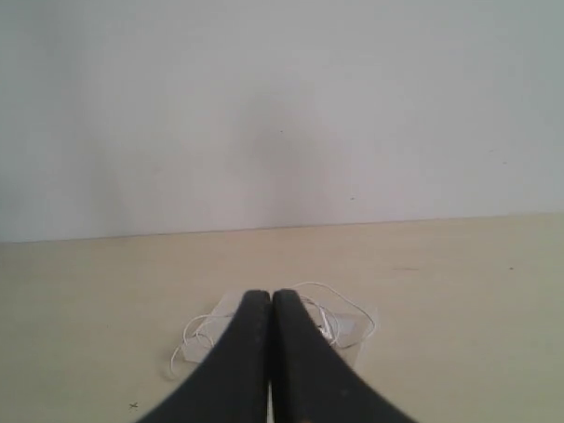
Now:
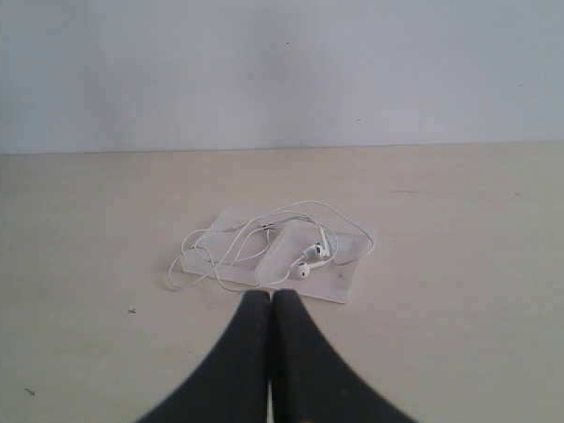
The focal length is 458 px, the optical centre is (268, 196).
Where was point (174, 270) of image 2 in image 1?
[176, 360]
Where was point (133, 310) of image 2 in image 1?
[135, 405]
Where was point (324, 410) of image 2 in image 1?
on the gripper
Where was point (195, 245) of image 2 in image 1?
[197, 333]
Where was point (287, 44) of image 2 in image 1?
[280, 132]
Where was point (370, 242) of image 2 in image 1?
[372, 323]
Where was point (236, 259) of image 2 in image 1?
hidden
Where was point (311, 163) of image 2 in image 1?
[309, 242]
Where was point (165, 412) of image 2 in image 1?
on the gripper
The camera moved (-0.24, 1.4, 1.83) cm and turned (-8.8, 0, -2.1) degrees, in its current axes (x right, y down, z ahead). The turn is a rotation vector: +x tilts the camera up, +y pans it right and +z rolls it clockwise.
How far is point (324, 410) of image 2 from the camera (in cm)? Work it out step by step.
Same point in image 1: it moves with the camera, so can't triangulate
Depth by eye ≈ 6.7 cm
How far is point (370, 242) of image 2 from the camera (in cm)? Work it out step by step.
Same point in image 1: (372, 323)
Lens distortion: small
Corrected for the turn = (372, 323) rotated by (8.8, 0, 2.1) degrees = (366, 253)
Disparity in y = 253 − 242 = 11 px
Pixels from centre = 253 − 196 = 57 px
Depth = (focal length × move down − pixels from centre × move ahead) / disparity = (458 × 1.4 − 57 × 1.83) / 11 = (641.2 − 104.31) / 11 = 536.89 / 11 = 48.8 cm
